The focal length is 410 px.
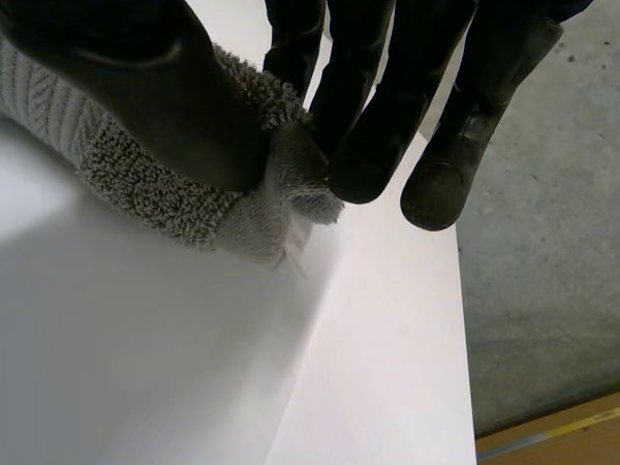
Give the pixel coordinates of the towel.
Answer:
(132,182)

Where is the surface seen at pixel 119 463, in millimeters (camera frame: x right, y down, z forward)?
(-54, 65, 114)

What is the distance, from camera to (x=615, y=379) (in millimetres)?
792

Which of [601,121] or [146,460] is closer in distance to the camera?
[146,460]

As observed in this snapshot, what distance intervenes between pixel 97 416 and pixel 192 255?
70 millimetres

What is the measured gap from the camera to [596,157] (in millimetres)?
606

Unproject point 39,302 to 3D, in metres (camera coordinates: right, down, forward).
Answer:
(-0.080, 0.021, 0.118)

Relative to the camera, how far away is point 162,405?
0.130 metres

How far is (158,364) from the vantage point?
0.136 m

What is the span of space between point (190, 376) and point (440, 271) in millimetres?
275

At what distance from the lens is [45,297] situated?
0.120 m

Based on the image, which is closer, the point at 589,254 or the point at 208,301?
the point at 208,301

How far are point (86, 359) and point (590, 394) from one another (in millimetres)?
987

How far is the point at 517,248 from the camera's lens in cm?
71.0

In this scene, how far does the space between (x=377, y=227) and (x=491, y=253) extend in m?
0.496

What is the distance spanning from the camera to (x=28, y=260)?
12.1cm

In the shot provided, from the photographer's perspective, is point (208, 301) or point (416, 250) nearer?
point (208, 301)

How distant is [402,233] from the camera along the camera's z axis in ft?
1.131
